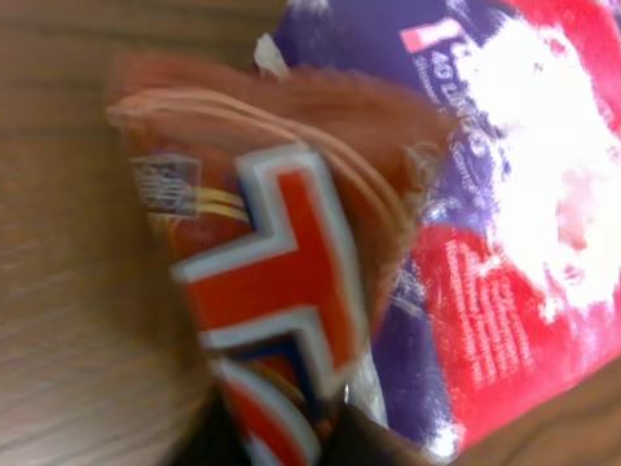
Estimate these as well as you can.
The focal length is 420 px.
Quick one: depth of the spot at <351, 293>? Its depth is about 69 mm.
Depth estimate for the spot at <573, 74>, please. Maybe 133 mm.
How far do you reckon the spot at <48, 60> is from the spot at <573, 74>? They're about 164 mm apart.
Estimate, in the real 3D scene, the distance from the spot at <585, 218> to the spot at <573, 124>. Somewhere around 28 mm.
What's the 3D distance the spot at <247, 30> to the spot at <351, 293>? About 125 mm apart.
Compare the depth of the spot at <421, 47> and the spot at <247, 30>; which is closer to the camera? That would be the spot at <421, 47>.
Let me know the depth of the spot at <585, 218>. 130 mm or so.
